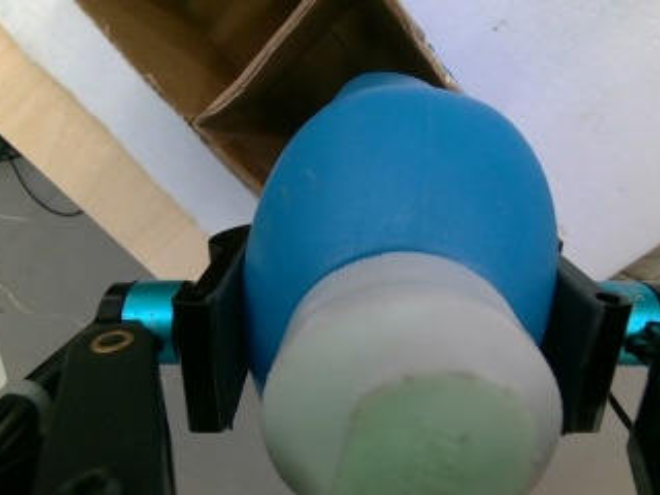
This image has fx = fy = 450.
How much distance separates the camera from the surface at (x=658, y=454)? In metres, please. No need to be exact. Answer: About 0.07 m.
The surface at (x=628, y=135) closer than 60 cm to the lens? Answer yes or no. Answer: yes
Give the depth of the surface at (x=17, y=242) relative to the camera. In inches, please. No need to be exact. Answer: 52 in or so.
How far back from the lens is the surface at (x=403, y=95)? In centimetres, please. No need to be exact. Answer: Approximately 8 cm.
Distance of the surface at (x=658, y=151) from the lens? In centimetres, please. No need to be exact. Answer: Close to 33 cm.
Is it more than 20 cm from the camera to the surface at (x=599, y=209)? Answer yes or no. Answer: yes
